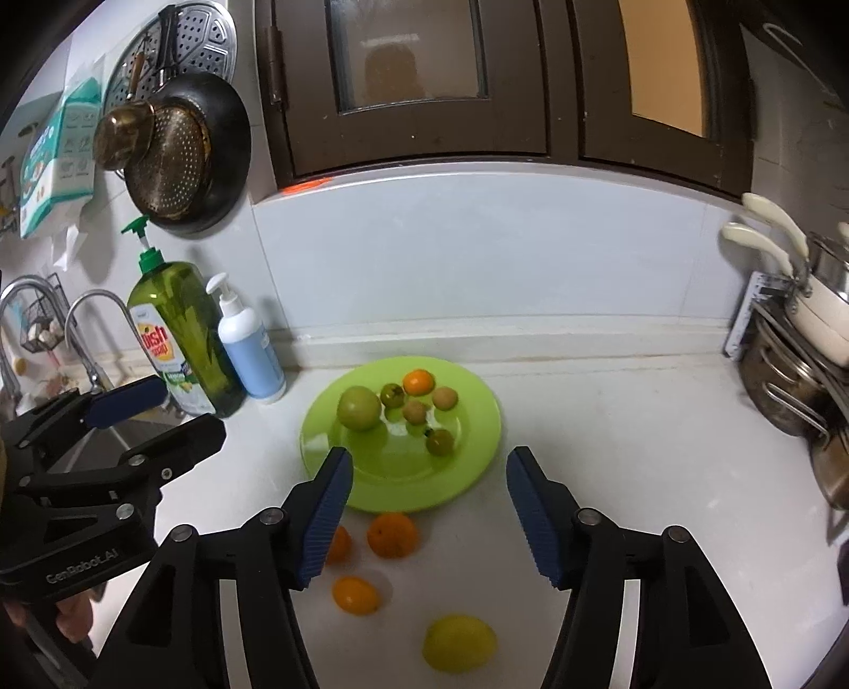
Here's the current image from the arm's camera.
Prompt: Turn this picture upside down. Is the green dish-soap bottle at <175, 317> then on the right or left of the orange at <393, 534>?
Response: Right

Prompt: Put a dot at the midpoint of the orange at <393, 534> and the green dish-soap bottle at <175, 317>: is the green dish-soap bottle at <175, 317> to the dot's right or left?
Response: Left

